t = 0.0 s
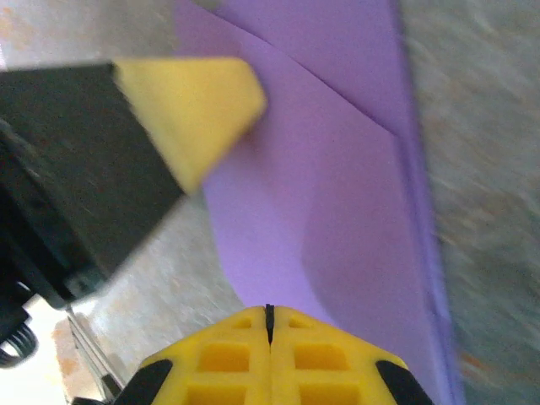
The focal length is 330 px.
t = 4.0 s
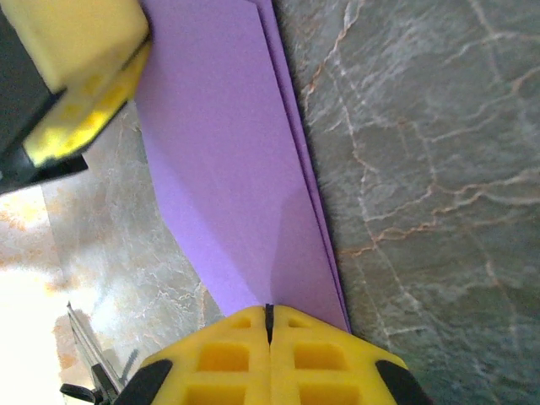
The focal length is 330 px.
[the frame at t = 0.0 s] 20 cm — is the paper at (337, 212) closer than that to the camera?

Yes

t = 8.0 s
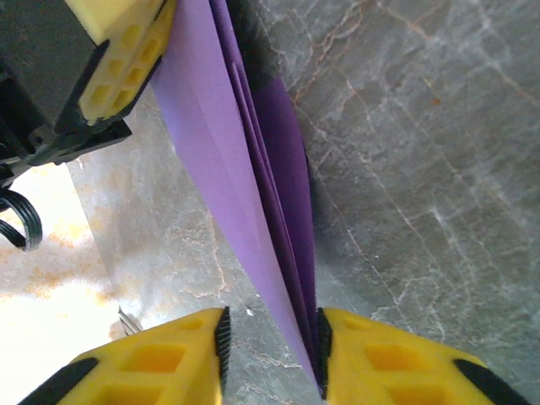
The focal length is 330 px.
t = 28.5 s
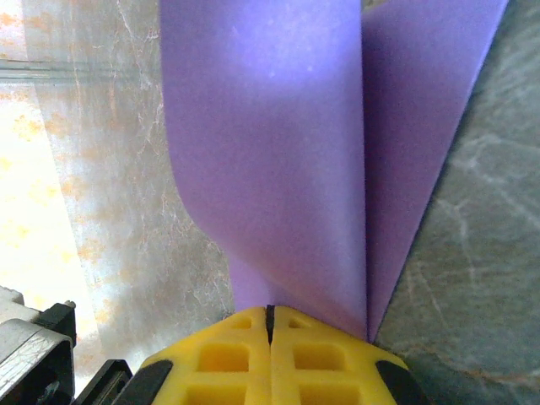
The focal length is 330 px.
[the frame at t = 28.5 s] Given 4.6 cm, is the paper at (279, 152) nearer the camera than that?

No

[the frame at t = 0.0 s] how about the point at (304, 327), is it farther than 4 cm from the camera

Yes

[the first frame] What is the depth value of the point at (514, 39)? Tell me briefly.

Close to 5.7 cm.

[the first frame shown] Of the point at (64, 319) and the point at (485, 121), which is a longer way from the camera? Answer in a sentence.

That would be the point at (64, 319).

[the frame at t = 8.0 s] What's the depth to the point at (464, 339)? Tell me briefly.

Close to 7.7 cm.

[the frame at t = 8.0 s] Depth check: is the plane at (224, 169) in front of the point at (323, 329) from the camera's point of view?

No

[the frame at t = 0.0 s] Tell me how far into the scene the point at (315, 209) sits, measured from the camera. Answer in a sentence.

It's roughly 9.9 cm from the lens.

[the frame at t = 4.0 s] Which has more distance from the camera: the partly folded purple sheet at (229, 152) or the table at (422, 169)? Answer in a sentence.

I'd go with the partly folded purple sheet.

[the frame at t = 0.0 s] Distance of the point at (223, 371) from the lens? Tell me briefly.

About 7.4 cm from the camera.

